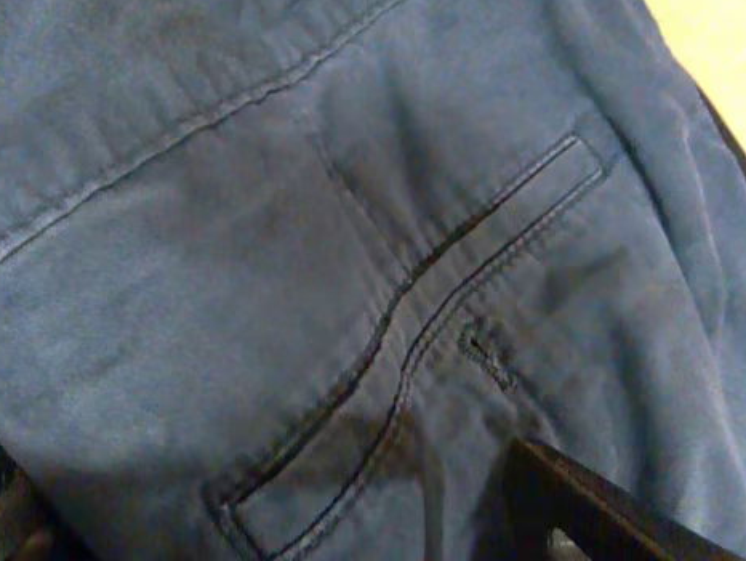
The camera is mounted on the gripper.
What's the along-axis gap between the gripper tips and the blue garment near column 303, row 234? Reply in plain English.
Measured along the approach axis, the fingertips are short of the blue garment near column 303, row 234 by 19 mm.

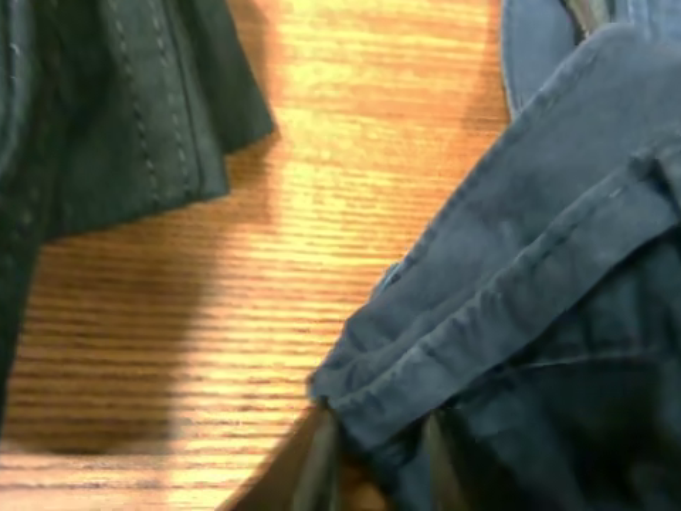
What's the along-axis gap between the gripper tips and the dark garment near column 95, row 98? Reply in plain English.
Measured along the approach axis, the fingertips are short of the dark garment near column 95, row 98 by 9 mm.

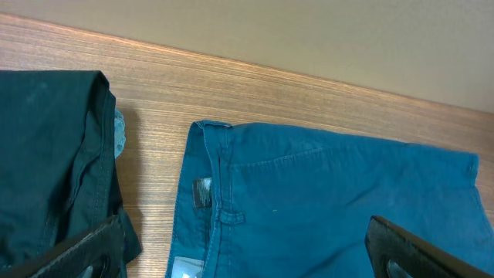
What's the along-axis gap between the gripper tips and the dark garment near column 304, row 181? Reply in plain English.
Measured along the approach axis, the fingertips are short of the dark garment near column 304, row 181 by 213 mm.

